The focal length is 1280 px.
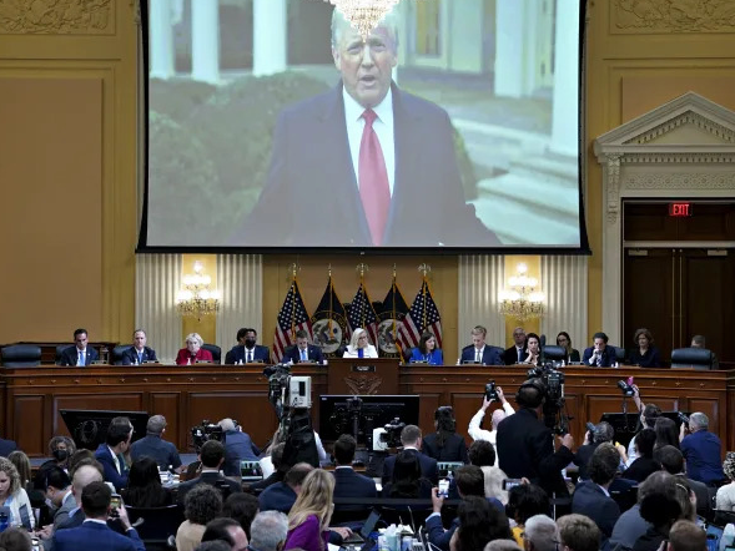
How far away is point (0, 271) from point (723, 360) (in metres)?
10.3

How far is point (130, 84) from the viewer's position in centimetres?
1809

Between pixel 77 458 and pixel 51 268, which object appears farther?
pixel 51 268

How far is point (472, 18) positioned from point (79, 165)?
19.3ft

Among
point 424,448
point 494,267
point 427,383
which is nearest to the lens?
point 424,448

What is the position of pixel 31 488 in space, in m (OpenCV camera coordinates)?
(-2.33, 1.48, 8.83)

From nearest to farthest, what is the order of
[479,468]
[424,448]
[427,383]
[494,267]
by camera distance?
[479,468], [424,448], [427,383], [494,267]

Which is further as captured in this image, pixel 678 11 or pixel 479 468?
pixel 678 11

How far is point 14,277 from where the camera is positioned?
58.6 feet

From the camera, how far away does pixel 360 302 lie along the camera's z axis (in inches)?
705

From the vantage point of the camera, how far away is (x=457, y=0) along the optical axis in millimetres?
17948

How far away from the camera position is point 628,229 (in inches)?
726

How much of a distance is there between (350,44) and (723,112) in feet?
17.2

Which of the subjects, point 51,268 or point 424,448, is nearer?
point 424,448

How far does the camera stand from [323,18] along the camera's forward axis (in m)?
17.9

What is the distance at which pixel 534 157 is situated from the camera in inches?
705

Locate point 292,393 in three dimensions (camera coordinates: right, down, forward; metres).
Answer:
(-0.73, 1.14, 12.40)

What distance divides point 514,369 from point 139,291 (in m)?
5.77

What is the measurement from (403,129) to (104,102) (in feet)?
14.0

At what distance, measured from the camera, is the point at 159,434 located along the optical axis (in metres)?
10.1

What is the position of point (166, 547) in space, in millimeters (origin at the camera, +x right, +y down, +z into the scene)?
(-1239, 1681, 7856)

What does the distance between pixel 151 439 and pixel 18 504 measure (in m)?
2.45

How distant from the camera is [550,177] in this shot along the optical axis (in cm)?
1788
